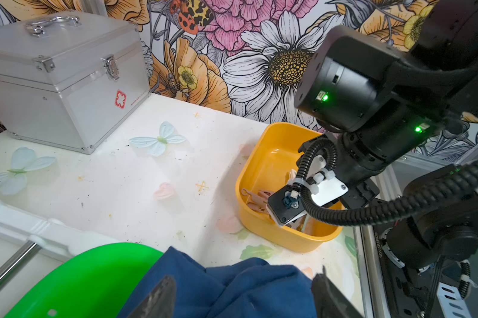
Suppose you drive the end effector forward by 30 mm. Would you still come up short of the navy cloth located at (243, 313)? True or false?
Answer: False.
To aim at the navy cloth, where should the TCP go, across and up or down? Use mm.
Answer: Left: 2 mm; down: 48 mm.
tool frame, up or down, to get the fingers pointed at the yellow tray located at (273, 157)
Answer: Down.
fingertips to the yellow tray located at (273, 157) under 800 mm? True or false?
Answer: True.
